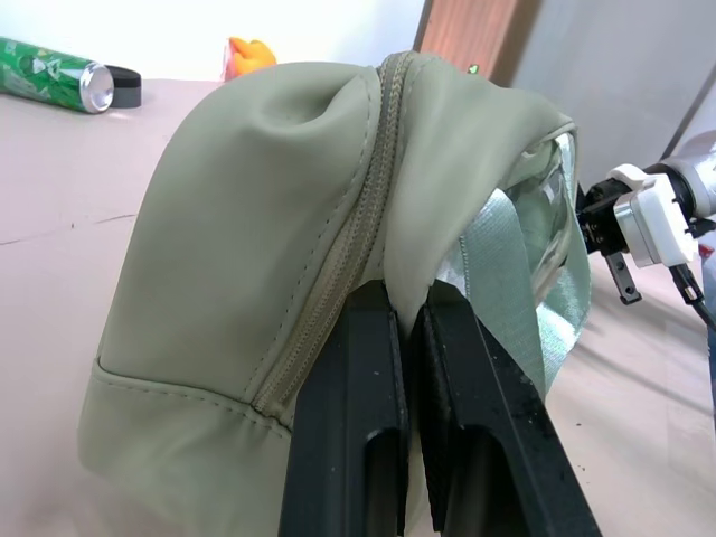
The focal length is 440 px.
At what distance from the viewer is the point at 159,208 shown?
10.1 cm

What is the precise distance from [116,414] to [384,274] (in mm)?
80

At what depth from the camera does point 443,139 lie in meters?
0.092

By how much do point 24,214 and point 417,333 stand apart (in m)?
0.310

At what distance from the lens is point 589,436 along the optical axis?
0.763ft

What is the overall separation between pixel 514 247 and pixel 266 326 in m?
0.066

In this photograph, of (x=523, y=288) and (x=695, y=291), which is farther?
(x=695, y=291)

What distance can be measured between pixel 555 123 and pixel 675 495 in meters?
0.201

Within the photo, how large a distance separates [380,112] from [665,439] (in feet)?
0.855

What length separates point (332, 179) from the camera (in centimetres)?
9.5

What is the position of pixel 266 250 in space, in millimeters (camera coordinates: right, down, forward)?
(-21, -4, 99)

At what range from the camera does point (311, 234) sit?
9.8 cm

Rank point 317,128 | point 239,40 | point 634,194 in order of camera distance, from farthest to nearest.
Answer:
point 239,40 → point 634,194 → point 317,128

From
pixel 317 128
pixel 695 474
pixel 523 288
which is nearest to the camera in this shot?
pixel 317 128

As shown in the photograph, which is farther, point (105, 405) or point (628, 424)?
point (628, 424)

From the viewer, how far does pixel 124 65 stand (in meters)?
0.626

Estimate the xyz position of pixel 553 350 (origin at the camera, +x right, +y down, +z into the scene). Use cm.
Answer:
(7.4, 3.1, 16.9)

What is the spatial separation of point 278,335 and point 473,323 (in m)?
0.048

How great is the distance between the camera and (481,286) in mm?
113

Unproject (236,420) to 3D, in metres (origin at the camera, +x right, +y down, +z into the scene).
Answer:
(-0.029, 0.036, 0.104)

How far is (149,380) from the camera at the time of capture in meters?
0.107

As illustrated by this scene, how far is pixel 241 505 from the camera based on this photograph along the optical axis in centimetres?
10.6

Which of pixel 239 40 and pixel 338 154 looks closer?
pixel 338 154
